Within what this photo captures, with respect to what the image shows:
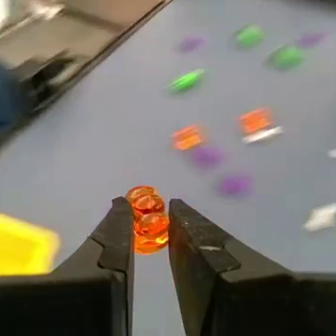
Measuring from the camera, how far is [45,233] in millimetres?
261

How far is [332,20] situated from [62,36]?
1.625 meters

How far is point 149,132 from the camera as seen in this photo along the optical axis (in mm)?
343

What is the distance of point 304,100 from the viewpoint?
39.2cm

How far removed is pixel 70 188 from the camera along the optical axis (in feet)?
0.955

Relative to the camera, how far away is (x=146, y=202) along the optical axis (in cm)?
9.7

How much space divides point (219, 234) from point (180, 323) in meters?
0.181

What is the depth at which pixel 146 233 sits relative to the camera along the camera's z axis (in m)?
0.095

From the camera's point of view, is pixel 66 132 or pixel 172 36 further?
pixel 172 36

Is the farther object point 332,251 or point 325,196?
point 325,196

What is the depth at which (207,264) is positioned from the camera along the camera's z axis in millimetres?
67

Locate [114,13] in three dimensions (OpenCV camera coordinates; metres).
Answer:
(-0.354, -1.015, 1.950)

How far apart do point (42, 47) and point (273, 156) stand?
5.624ft

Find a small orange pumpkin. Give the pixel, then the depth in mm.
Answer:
(147,224), 95 mm

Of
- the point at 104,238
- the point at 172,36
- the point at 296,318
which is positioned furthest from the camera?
the point at 172,36

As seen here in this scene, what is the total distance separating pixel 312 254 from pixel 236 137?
13.8 cm

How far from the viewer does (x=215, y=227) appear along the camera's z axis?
8.4cm

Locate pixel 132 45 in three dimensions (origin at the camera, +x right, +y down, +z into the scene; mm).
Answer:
(-54, -182, 446)
